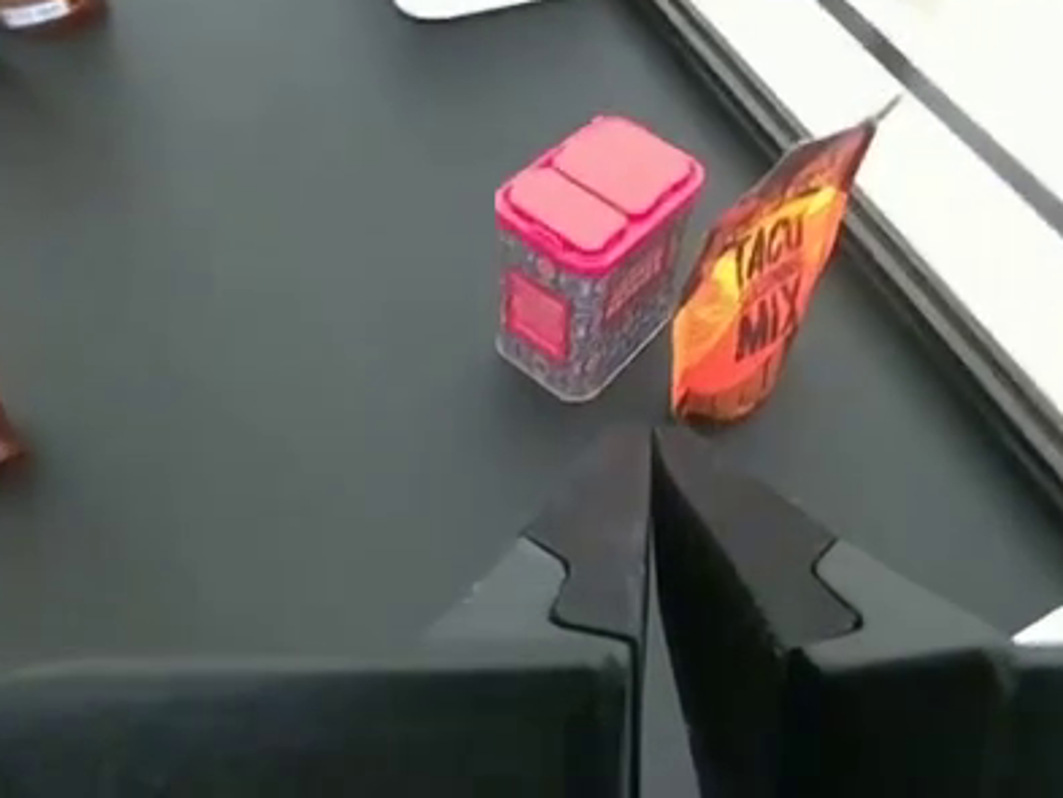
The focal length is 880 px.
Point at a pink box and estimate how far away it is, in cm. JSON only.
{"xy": [593, 206], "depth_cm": 28.4}
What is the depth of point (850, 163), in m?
0.279
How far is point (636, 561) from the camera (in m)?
0.071
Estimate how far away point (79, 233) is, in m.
0.374
